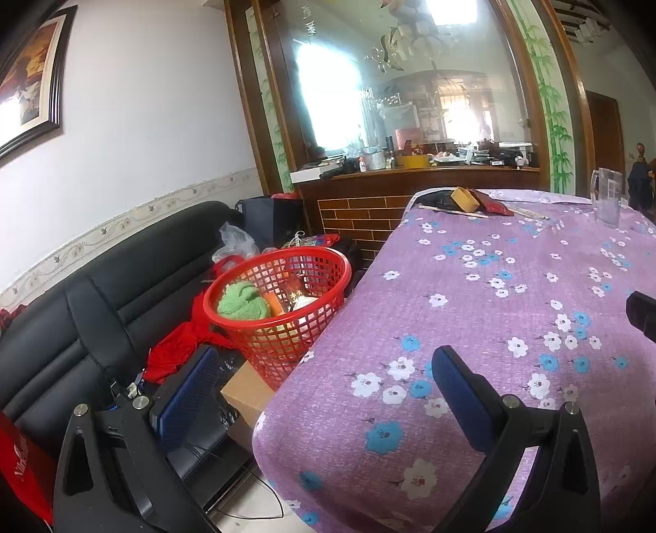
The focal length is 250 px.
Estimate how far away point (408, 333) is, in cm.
23.9
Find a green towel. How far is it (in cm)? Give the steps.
Pixel: (242, 302)
Edge pixels: (219, 300), (265, 300)
Span in the image = 265 − 219 = 46 px
True span ≈ 6.2 cm
Distance = focal length × true span / span in the image = 250 × 6.2 / 46 = 33.7 cm
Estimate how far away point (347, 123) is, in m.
1.177
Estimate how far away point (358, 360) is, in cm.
21.8
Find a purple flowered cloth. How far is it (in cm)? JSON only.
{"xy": [361, 443], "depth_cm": 14.2}
